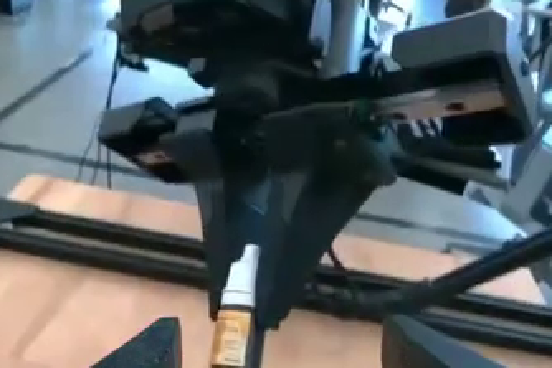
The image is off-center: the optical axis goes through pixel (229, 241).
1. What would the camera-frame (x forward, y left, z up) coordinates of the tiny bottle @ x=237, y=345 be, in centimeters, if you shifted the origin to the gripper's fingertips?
(8.1, 0.7, -1.8)
